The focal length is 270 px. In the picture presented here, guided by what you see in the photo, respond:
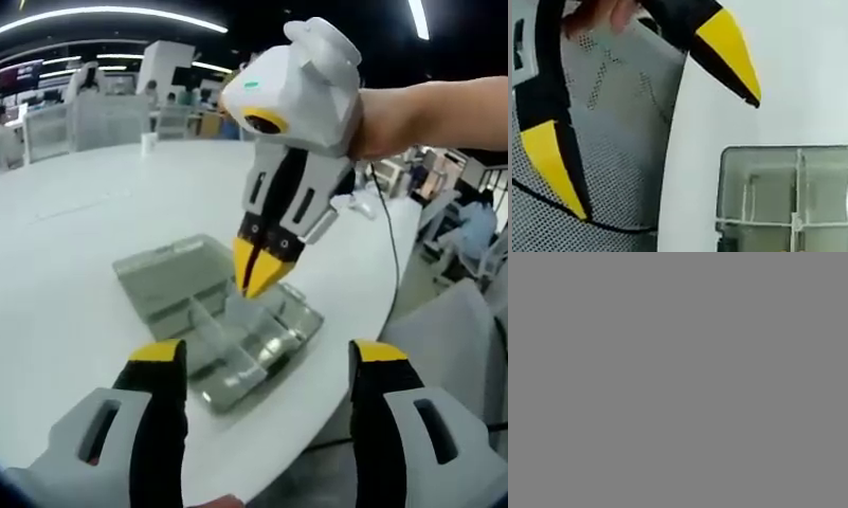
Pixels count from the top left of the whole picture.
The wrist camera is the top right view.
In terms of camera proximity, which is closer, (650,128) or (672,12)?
(672,12)

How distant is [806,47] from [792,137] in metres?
0.106

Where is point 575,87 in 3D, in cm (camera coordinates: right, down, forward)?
(-10.8, -3.7, 25.7)

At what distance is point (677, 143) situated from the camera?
11.09 inches

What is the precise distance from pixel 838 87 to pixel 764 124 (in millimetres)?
81

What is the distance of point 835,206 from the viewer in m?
0.184

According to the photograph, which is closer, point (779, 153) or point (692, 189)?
point (779, 153)

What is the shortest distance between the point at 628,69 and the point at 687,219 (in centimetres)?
16.7

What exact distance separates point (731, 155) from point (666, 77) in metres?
0.160

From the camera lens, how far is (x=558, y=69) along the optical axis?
0.133m

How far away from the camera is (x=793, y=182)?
209mm

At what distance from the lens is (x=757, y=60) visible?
27.9 centimetres

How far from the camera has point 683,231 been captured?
0.790 feet

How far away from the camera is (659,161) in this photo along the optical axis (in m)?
0.310

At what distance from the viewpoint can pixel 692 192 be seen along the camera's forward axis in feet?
0.826

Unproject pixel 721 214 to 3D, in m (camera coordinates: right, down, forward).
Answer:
(0.027, 0.062, 0.182)

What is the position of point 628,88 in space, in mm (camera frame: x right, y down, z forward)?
(-58, -40, 295)

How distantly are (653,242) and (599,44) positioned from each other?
21.4 cm

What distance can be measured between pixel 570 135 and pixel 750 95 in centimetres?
9.4

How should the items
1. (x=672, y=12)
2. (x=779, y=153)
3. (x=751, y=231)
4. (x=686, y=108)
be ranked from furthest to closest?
(x=686, y=108) → (x=751, y=231) → (x=779, y=153) → (x=672, y=12)

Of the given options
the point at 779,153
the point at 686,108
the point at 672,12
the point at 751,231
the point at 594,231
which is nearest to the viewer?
the point at 672,12

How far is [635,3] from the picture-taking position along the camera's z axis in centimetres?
15.3
